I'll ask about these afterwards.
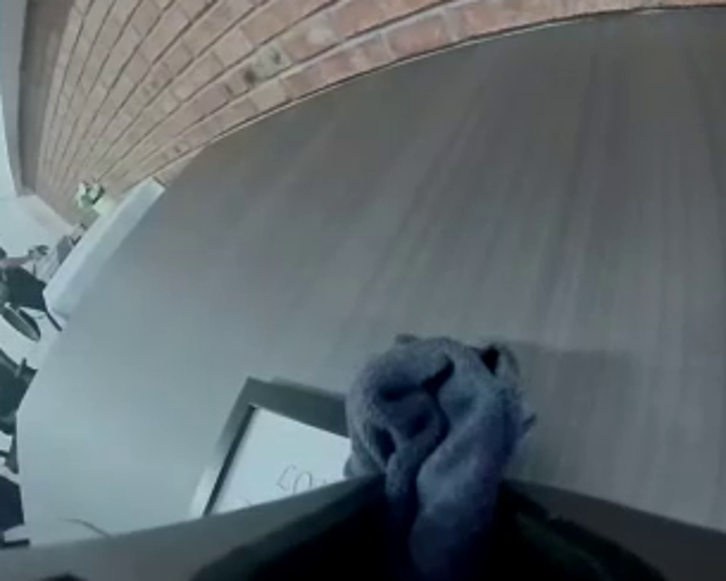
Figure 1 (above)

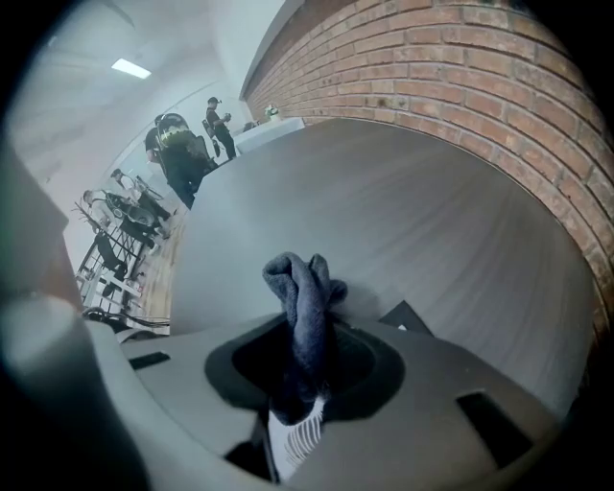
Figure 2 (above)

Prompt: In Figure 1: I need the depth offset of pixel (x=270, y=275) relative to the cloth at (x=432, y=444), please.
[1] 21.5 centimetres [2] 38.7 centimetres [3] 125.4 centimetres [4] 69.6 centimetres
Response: [1] 21.5 centimetres

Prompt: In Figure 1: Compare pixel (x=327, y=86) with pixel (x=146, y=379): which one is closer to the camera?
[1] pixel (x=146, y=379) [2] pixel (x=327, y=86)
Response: [1] pixel (x=146, y=379)

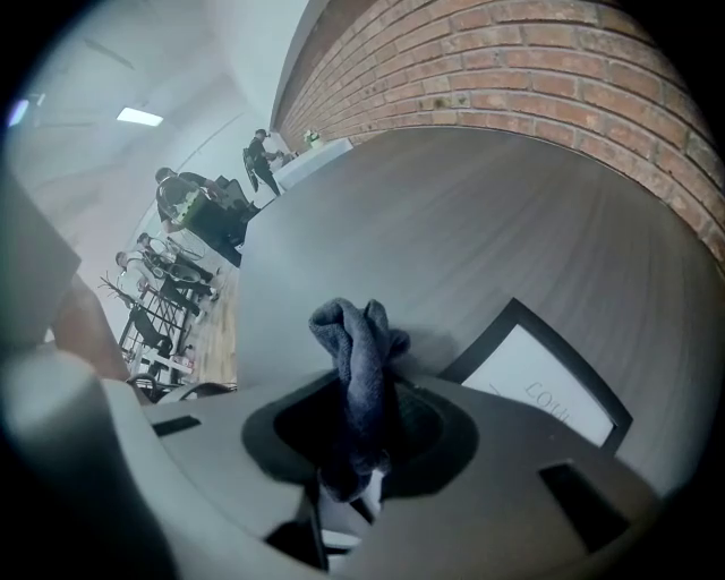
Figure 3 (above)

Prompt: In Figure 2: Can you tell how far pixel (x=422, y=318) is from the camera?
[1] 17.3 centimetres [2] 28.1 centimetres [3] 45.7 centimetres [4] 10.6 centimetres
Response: [4] 10.6 centimetres

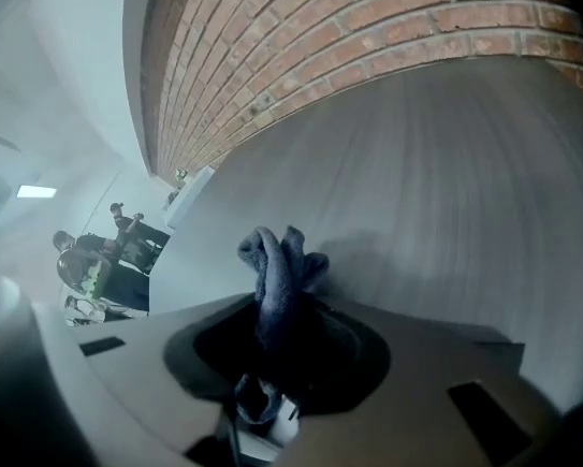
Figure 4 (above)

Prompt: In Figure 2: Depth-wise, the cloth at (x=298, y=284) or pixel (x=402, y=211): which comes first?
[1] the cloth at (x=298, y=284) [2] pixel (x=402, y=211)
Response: [1] the cloth at (x=298, y=284)

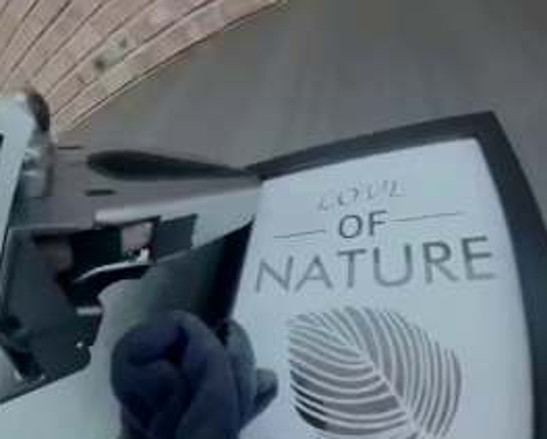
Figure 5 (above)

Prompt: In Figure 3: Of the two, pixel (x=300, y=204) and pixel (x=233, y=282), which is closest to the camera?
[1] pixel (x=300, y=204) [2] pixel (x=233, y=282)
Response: [1] pixel (x=300, y=204)

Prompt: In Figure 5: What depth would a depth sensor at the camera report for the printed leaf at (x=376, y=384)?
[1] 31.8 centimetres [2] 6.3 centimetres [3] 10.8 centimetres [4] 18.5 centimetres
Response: [3] 10.8 centimetres

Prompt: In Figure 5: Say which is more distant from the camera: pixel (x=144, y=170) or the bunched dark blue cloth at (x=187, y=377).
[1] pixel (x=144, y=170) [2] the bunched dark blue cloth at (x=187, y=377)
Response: [1] pixel (x=144, y=170)

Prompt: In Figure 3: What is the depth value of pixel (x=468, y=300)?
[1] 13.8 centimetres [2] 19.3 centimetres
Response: [1] 13.8 centimetres

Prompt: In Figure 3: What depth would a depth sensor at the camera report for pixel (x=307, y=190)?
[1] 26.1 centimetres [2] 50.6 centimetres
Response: [2] 50.6 centimetres

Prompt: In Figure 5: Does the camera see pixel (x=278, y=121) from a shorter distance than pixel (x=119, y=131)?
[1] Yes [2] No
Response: [1] Yes

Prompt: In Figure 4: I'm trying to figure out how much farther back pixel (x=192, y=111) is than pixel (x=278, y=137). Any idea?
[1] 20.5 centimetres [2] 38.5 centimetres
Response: [1] 20.5 centimetres

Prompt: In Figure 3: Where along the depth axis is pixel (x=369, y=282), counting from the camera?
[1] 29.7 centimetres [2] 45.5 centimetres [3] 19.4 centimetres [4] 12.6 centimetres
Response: [3] 19.4 centimetres

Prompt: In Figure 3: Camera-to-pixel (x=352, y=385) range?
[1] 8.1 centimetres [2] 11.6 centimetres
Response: [1] 8.1 centimetres

